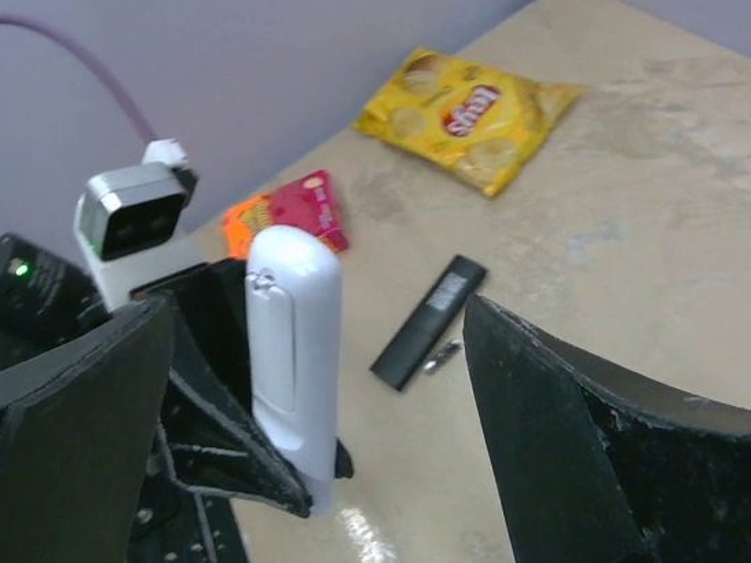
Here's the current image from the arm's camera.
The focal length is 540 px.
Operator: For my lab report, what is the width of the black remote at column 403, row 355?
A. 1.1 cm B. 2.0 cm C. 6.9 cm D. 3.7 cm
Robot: D
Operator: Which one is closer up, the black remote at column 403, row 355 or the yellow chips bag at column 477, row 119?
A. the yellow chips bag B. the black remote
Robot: B
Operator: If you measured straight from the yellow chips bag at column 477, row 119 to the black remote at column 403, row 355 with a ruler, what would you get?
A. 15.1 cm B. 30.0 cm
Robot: B
